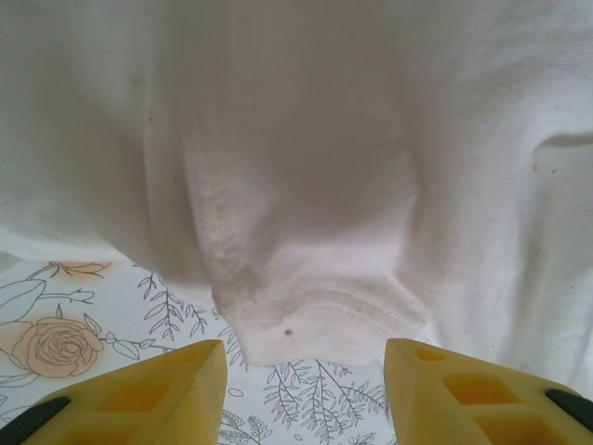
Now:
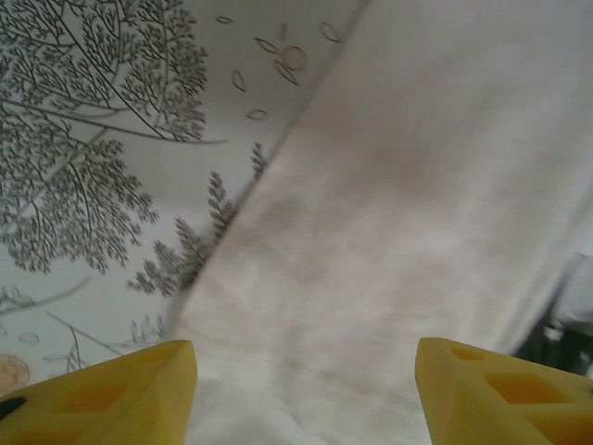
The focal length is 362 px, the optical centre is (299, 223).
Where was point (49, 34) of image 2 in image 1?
out of view
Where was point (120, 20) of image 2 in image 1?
out of view
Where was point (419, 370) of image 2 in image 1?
on the gripper
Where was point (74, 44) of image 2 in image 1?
out of view
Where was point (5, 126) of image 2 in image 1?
out of view
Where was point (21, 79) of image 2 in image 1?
out of view
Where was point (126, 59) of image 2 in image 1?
out of view
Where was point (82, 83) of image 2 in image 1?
out of view
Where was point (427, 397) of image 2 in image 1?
on the gripper
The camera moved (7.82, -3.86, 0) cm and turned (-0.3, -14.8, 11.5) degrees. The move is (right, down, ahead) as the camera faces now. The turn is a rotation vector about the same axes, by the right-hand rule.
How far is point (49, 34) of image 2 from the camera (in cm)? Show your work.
Match in image 1: out of view, so can't triangulate
Depth ≈ 10.9 cm
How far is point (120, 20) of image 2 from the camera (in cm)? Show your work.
Match in image 1: out of view, so can't triangulate
Depth ≈ 11.0 cm
